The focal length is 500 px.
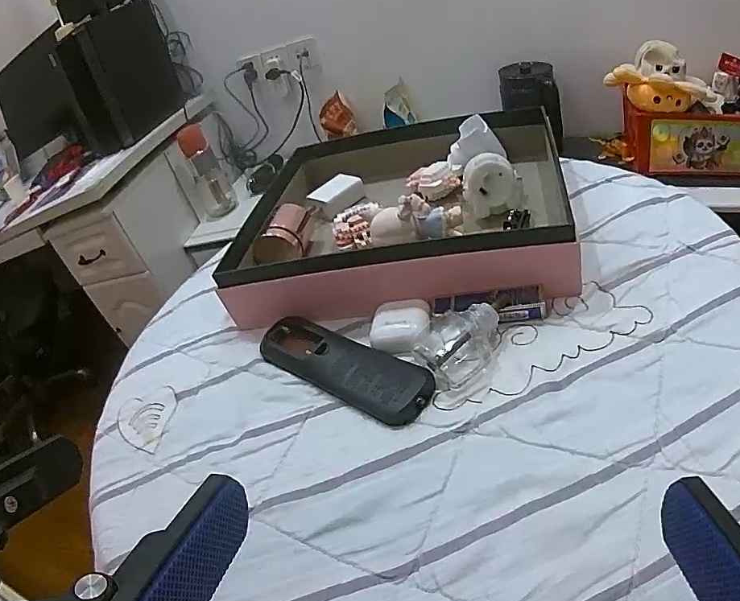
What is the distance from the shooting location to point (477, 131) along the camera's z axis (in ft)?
1.494

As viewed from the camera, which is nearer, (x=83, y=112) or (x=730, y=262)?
(x=730, y=262)

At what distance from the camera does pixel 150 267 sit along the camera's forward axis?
3.846 ft

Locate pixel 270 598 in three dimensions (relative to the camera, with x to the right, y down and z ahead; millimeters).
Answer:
(-60, 159, 232)

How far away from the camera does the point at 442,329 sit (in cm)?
33.6

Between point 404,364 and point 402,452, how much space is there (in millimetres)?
64

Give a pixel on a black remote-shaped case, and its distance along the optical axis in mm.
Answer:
[348,370], 334 mm

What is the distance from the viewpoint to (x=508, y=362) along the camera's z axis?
12.11 inches

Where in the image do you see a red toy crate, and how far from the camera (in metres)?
(698, 143), 0.874 metres

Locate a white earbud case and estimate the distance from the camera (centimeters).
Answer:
(398, 324), 34.3 centimeters

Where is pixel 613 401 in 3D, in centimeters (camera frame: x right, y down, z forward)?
(14.0, 5.8, 25.9)

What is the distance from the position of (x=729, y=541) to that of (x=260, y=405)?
0.317m

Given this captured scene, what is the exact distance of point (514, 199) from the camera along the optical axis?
0.407 meters

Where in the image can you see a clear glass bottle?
(460, 344)

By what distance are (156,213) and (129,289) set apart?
0.208m

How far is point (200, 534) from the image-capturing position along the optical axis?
0.292 feet

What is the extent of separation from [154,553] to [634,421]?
9.90 inches

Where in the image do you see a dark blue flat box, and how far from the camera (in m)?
(489, 304), 0.336 m

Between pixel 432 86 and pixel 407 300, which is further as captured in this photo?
pixel 432 86

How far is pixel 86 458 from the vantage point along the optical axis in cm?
142.6

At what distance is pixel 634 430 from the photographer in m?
0.240
